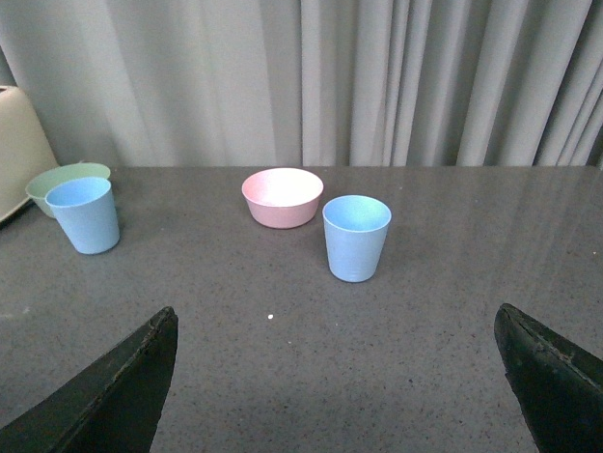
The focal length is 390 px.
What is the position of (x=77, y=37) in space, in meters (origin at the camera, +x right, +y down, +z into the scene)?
(-0.376, -0.318, 0.644)

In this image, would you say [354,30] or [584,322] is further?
[354,30]

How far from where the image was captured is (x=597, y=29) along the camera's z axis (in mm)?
581

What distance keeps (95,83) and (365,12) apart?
1.590ft

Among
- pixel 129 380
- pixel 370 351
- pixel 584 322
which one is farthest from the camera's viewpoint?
pixel 584 322

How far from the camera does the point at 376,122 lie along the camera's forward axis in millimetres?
673

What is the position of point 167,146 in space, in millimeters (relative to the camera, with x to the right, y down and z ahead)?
(-259, -155, 743)

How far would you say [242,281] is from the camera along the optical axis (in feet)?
1.527

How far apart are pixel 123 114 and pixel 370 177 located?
1.540 ft

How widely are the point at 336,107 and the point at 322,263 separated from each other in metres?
0.322

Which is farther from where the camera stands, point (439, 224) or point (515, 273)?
point (439, 224)

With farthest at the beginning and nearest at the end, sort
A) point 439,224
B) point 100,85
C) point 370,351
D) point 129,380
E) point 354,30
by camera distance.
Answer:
point 100,85 → point 354,30 → point 439,224 → point 370,351 → point 129,380

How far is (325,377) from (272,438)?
0.237 ft

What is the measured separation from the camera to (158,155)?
0.752 metres

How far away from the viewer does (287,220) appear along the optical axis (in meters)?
0.551

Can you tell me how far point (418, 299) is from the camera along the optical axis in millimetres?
434

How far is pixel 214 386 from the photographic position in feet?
1.126

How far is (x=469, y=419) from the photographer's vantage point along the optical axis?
12.31 inches

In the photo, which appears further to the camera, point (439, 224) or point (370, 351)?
point (439, 224)

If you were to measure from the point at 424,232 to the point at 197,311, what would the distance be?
331 millimetres

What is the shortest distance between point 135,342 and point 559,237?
61.0 cm

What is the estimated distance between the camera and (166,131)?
28.61 inches

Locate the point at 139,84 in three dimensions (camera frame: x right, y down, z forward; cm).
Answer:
(-28.4, -24.8, 67.2)
